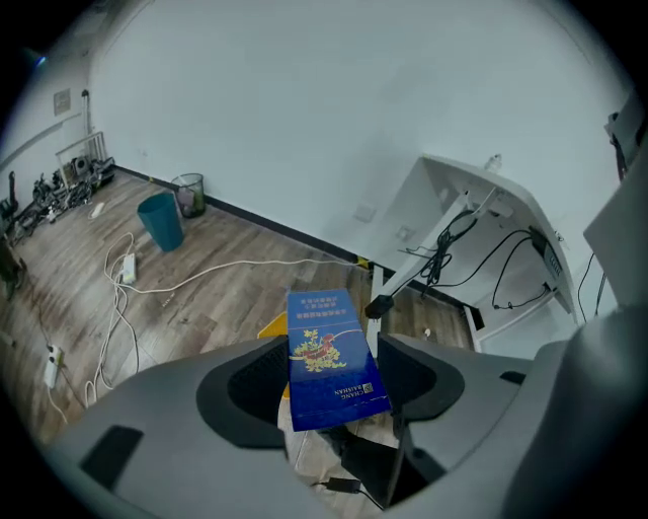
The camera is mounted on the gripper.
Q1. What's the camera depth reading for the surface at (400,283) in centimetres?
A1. 67.0 cm.

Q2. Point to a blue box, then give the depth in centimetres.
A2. (331,360), 8.7 cm

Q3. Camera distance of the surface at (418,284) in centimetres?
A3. 106.8 cm.

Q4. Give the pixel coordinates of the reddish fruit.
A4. Not in view.

